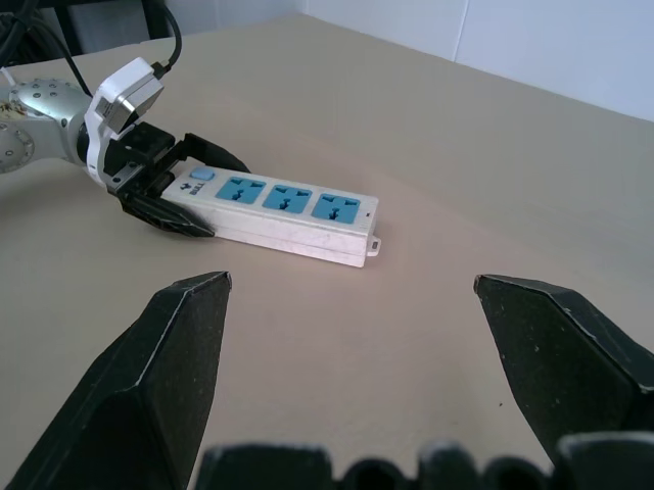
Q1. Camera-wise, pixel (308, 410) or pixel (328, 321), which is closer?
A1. pixel (308, 410)

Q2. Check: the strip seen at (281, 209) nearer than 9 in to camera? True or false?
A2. False.

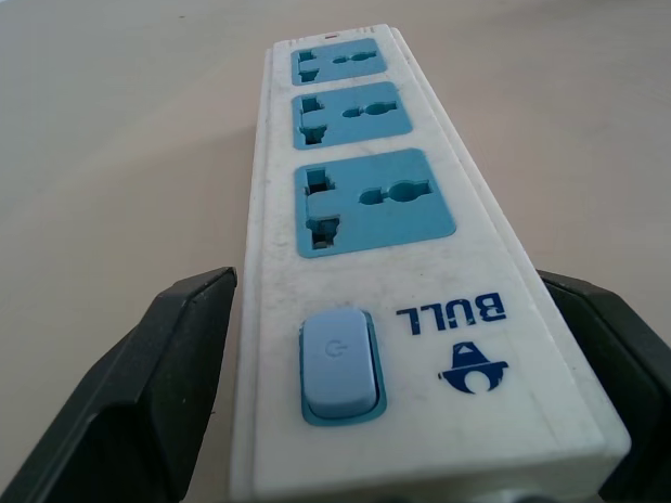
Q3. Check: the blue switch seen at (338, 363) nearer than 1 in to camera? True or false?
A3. False.

